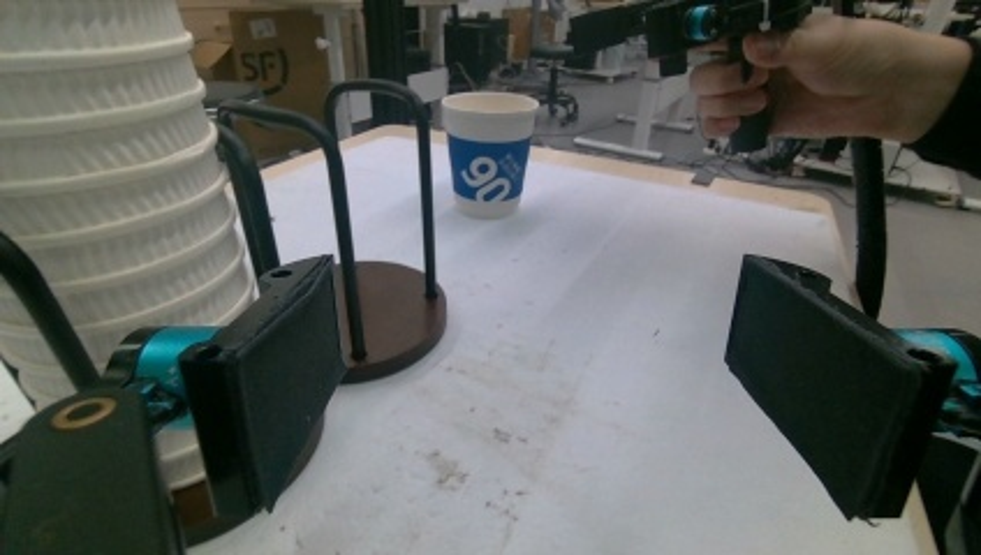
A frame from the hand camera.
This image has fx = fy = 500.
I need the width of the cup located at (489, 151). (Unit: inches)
about 2.5 in

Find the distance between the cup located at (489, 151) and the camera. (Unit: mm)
about 395 mm

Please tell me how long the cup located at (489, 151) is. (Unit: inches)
about 4.3 in

